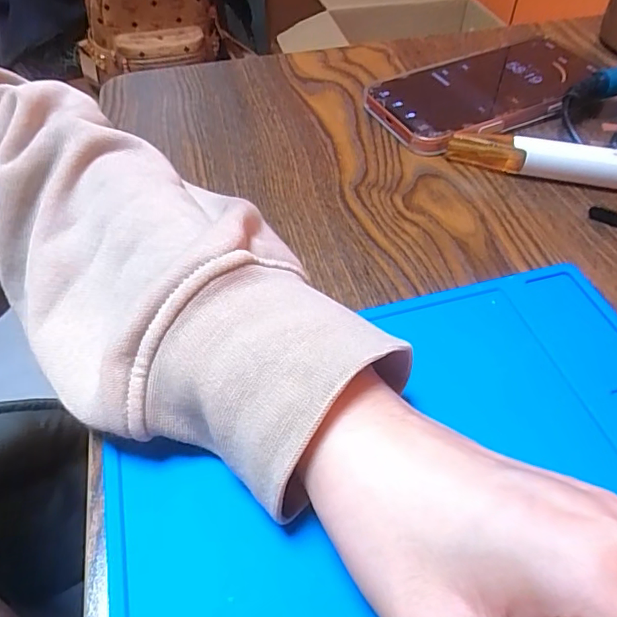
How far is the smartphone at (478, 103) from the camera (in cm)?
35.2
